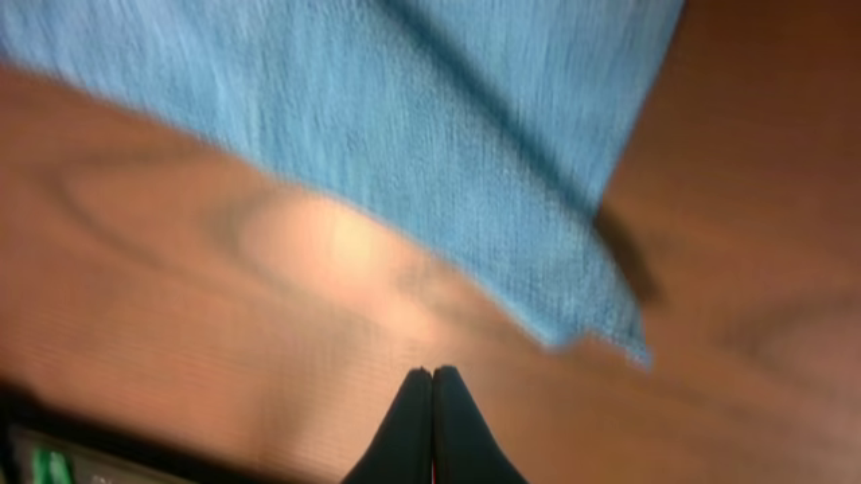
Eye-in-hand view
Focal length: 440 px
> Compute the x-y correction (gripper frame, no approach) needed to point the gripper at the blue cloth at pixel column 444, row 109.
right: 0.6cm / up: 4.8cm
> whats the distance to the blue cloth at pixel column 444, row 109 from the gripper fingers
10.9cm
